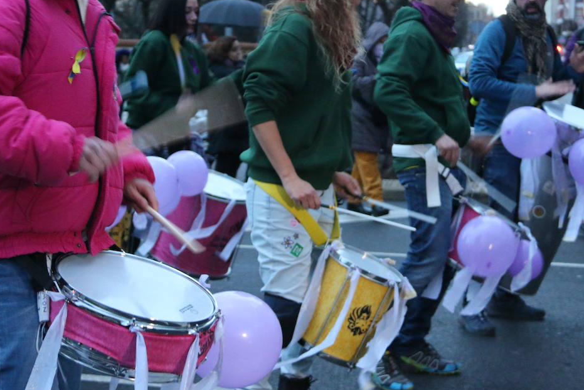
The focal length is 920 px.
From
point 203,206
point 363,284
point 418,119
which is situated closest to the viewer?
point 363,284

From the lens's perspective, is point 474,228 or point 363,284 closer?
point 363,284

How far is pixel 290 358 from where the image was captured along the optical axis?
141 inches

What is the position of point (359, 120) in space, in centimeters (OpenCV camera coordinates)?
(65, -72, 889)

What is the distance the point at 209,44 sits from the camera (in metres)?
9.01

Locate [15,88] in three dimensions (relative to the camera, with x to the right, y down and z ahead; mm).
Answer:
(-634, -244, 2098)

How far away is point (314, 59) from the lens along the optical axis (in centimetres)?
338

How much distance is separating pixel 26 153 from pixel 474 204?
2.99 metres

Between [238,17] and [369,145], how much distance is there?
15.8 ft

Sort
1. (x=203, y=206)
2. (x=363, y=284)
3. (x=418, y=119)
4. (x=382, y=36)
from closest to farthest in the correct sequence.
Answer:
(x=363, y=284)
(x=418, y=119)
(x=203, y=206)
(x=382, y=36)

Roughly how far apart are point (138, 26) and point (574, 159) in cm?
1723

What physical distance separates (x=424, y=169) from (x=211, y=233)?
1277 mm

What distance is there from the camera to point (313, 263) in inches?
161

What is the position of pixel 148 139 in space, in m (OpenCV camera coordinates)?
(-0.44, -0.17, 2.81)

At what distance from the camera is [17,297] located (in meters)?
2.17

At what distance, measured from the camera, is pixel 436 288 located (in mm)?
4428

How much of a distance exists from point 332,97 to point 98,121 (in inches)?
51.9

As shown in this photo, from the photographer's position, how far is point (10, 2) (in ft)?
6.76

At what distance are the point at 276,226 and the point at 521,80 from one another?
234 centimetres

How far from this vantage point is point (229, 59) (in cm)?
858

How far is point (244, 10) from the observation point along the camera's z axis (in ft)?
42.7

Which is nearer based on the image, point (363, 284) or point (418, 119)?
point (363, 284)

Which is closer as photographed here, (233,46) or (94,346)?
(94,346)
